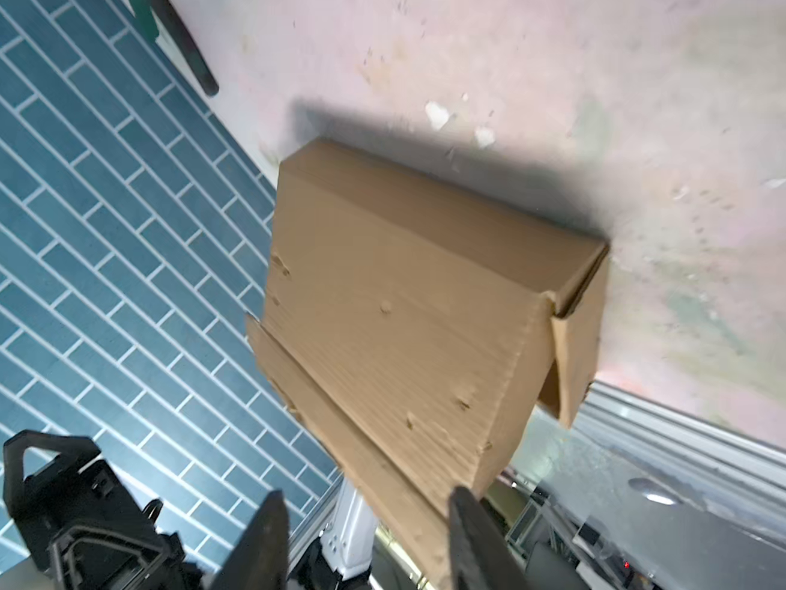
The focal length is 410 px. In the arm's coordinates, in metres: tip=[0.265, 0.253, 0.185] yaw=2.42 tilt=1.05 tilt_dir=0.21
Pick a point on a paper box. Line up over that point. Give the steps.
Paper box: at (400, 306)
Going straight down, the gripper lands at: (730, 76)
Gap right in the picture ≈ -0.042 m
Gap up in the picture ≈ -0.140 m
Picture right, in the arm's axes = (cos(yaw), sin(yaw)) = (cos(2.42), sin(2.42)) = (-0.751, 0.661)
Picture up, in the arm's axes = (-sin(yaw), cos(yaw)) = (-0.661, -0.751)
Move = gap right × picture right + gap up × picture up = -0.042 × (-0.751, 0.661) + (-0.140) × (-0.661, -0.751) = (0.124, 0.077) m
Target = tip + move = (0.265, 0.253) + (0.124, 0.077) = (0.389, 0.330) m
Length of the move = √(0.124² + 0.077²) = 0.146 m
Lined up before moving (within 0.02 m)? 0.146 ≥ 0.02, so no
